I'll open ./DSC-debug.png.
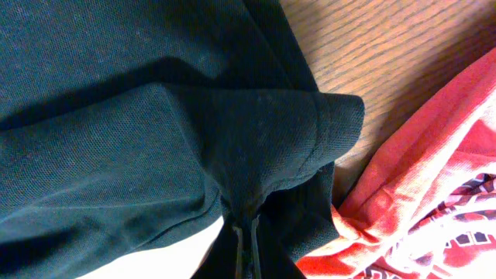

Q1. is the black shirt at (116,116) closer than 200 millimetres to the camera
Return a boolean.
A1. True

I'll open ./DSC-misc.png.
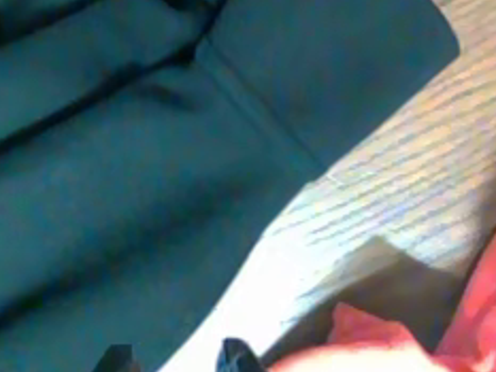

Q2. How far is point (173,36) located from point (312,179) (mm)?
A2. Approximately 77 millimetres

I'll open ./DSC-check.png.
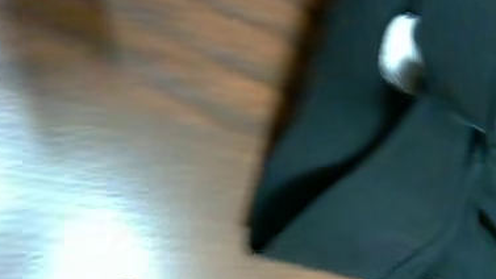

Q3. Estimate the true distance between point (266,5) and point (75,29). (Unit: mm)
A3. Approximately 62 millimetres

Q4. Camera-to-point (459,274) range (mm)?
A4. Approximately 234 millimetres

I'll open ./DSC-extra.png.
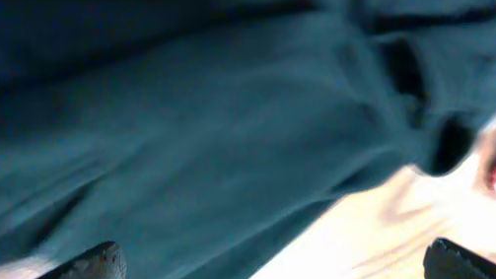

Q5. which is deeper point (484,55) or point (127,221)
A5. Point (484,55)

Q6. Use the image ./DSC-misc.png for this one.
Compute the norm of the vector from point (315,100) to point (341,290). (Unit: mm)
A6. Approximately 80 millimetres

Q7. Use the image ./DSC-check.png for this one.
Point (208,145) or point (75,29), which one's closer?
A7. Point (75,29)

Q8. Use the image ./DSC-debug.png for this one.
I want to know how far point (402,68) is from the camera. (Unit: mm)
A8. Approximately 134 millimetres

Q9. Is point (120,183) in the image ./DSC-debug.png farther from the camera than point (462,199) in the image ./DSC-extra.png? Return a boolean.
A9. False

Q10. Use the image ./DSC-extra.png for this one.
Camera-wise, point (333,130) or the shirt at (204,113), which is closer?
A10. The shirt at (204,113)

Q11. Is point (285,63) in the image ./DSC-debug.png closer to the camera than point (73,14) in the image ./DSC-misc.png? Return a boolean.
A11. True

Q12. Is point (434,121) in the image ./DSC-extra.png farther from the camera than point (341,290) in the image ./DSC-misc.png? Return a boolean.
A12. False

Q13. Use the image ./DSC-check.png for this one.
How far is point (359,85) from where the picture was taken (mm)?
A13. Approximately 171 millimetres

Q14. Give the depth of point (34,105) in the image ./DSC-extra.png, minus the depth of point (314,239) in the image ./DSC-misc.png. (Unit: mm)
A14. -135 millimetres

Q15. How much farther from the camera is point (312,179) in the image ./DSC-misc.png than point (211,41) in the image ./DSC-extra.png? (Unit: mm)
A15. 105 millimetres

